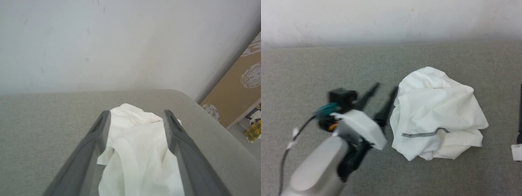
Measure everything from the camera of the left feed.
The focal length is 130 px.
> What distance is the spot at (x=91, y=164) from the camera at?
6.9cm
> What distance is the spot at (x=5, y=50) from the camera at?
33.9cm
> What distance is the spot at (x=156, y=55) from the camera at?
54.3cm
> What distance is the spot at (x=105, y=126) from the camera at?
9.0cm
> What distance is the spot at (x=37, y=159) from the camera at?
19.8cm
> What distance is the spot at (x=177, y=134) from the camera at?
7.8cm
